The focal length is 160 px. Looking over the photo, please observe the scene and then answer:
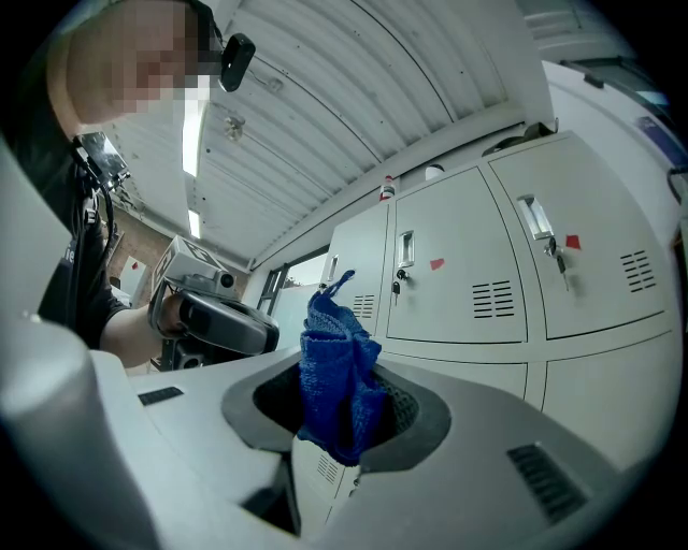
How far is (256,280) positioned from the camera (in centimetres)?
372.7

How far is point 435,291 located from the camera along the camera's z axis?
300mm

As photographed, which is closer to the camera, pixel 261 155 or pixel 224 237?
pixel 261 155

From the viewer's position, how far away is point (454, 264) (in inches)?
11.47

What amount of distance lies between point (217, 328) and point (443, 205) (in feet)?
1.600

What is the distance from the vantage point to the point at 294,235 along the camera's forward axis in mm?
2482

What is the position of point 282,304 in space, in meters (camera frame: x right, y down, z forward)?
(-1.101, 0.613, 2.858)

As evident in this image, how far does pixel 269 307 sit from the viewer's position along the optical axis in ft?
10.343

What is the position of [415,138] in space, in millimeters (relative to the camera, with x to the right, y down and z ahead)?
(618, -1124, 1074)

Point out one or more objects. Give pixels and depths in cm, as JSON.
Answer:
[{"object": "blue cloth", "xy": [339, 391], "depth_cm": 7.2}, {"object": "lockers", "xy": [484, 279], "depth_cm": 23.8}]

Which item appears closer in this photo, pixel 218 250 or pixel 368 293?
pixel 368 293

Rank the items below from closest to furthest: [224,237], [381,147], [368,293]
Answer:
1. [368,293]
2. [381,147]
3. [224,237]

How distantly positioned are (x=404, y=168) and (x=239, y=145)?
5.693 feet

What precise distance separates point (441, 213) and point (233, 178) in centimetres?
247.7

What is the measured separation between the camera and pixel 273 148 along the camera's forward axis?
137.2 centimetres

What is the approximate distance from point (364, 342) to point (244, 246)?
4.324m

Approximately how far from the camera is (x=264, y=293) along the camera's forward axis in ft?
12.175

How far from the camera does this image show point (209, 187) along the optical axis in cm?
194.0
